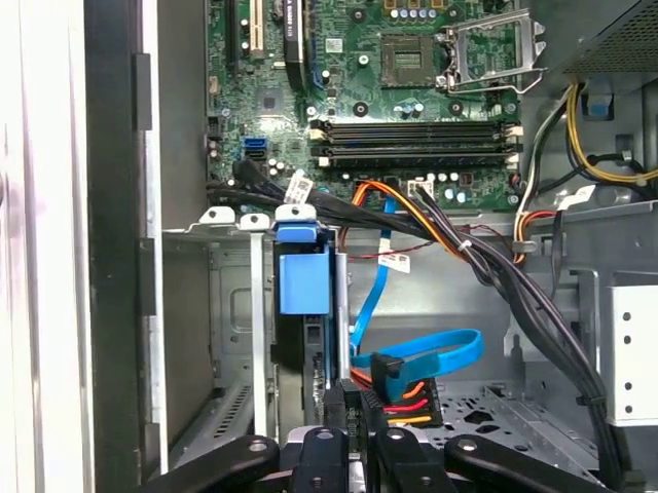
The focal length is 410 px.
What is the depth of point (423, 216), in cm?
26.5
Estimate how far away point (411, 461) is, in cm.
10.0
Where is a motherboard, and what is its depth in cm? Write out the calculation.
Pixel: (327, 89)
Edges: (208, 105), (518, 105)
Size in pixels = 518 - 208 = 310 px
Actual size ≈ 24.3 cm
Depth = focal length * actual size / size in pixels = 410 * 24.3 / 310 = 32.1 cm
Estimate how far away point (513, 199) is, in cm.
31.8
